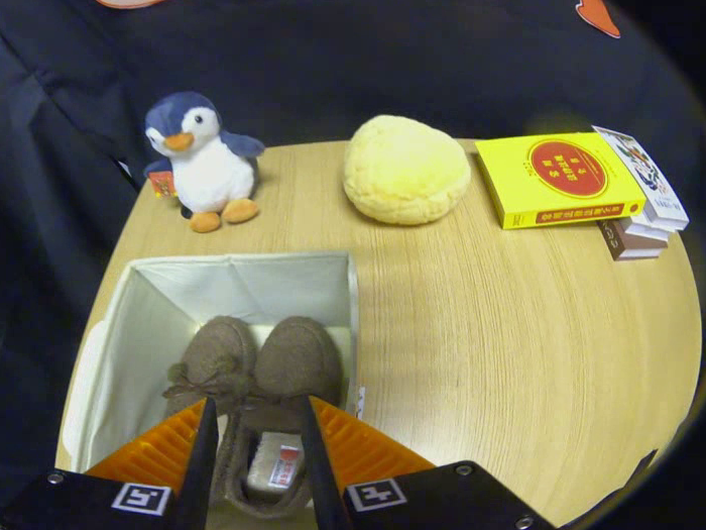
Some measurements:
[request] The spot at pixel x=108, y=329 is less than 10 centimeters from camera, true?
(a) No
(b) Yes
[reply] (a)
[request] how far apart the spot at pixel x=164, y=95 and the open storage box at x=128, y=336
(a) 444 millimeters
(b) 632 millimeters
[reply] (b)
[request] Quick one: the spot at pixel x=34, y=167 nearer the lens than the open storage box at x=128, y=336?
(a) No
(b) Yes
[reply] (a)
